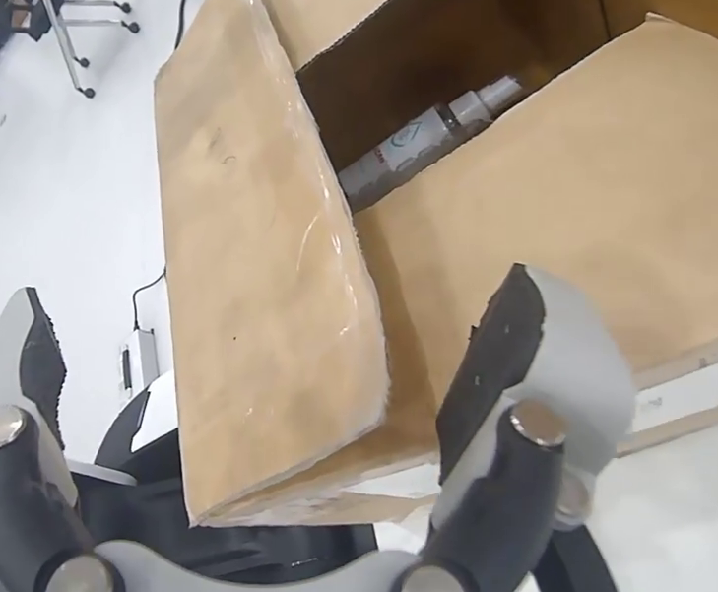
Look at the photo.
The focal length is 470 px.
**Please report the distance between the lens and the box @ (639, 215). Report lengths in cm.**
14.8 cm

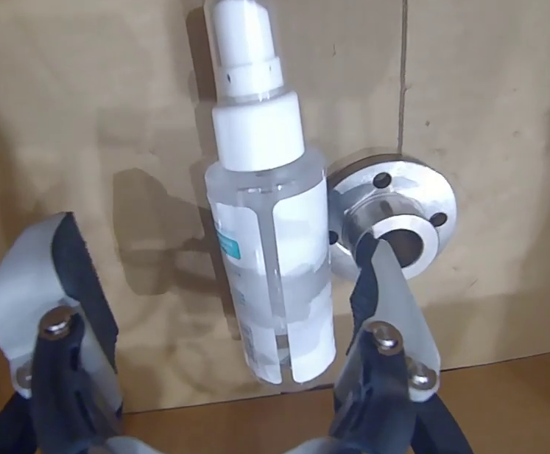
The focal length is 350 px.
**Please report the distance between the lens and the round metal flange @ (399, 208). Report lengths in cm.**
13.9 cm

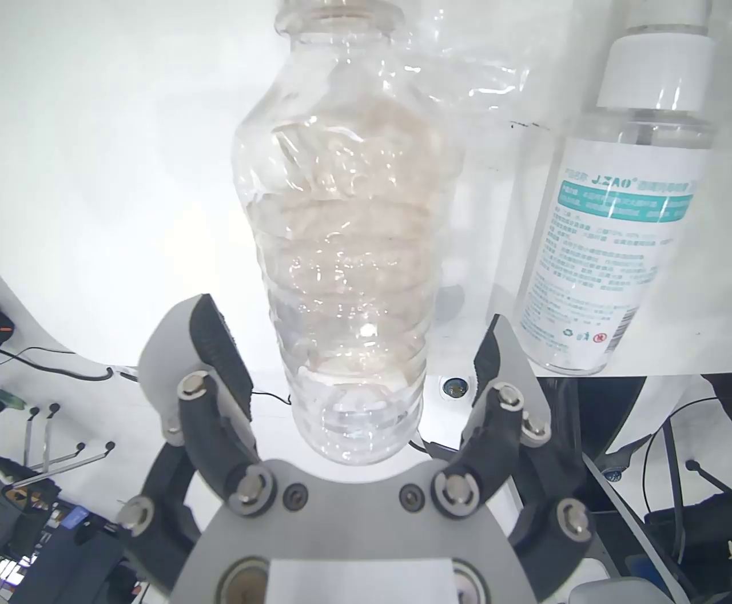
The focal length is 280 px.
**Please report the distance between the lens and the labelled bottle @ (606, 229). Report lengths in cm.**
8.0 cm

